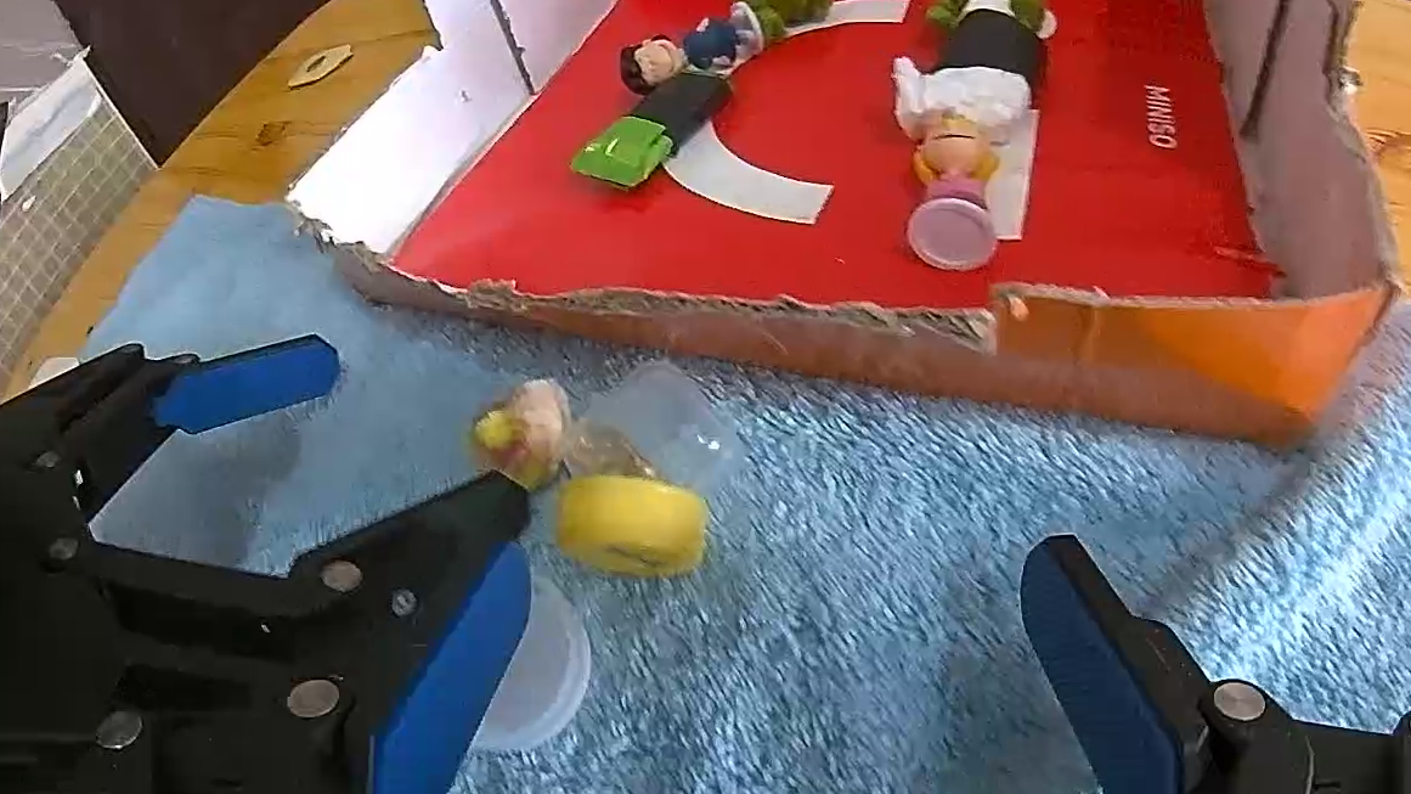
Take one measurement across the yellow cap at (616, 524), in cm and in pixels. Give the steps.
True span: about 2.9 cm
Endpoints: (556, 518), (705, 534)
Apparent span = sqrt((705 - 556)^2 + (534 - 518)^2) = 150 px
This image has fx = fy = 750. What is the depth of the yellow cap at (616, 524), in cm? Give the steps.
Depth = focal length * true span / apparent span = 750 * 2.9 / 150 = 14.5 cm
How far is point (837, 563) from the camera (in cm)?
14.5
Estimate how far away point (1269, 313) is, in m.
0.099
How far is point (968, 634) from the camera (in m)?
0.131
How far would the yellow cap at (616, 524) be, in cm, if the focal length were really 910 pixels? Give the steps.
Depth = focal length * true span / apparent span = 910 * 2.9 / 150 = 17.6 cm
